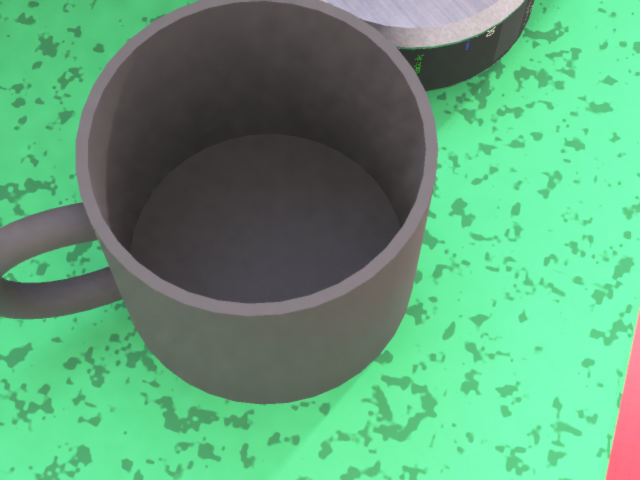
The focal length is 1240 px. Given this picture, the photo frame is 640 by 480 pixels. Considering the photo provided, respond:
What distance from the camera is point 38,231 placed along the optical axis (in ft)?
0.977

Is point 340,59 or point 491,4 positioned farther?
point 491,4

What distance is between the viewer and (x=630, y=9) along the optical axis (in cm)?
40.2

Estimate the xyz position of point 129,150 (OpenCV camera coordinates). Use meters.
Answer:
(-0.052, -0.024, 0.338)

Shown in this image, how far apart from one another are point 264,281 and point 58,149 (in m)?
0.079

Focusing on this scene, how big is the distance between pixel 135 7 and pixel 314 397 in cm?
14.3

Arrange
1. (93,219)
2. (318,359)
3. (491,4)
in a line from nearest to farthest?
(93,219) → (318,359) → (491,4)

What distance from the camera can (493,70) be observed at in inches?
15.49

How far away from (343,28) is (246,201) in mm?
76

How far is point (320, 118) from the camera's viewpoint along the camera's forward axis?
364 millimetres

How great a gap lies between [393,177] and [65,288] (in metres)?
0.097

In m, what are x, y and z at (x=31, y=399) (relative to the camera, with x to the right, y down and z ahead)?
(-0.082, 0.045, 0.352)

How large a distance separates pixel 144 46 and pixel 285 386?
0.098 meters

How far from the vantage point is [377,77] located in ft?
1.055

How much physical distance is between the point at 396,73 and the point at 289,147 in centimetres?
7.6

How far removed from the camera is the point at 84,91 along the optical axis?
15.35 inches

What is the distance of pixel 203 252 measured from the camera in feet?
1.197

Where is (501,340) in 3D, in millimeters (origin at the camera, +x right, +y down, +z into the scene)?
(53, 29, 359)

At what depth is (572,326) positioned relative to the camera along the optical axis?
0.361m

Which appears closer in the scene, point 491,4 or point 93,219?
point 93,219

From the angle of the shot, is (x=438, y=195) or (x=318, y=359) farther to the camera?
(x=438, y=195)

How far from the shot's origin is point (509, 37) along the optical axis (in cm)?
37.8

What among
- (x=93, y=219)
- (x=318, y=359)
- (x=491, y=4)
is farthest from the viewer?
(x=491, y=4)
